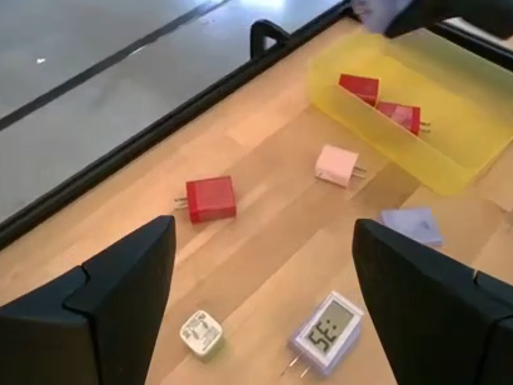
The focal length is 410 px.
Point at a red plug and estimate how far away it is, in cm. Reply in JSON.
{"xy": [362, 85], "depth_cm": 53.5}
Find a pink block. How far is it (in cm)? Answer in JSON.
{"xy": [337, 161], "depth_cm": 49.8}
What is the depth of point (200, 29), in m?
2.140
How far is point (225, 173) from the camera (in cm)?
52.7
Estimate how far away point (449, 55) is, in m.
0.590
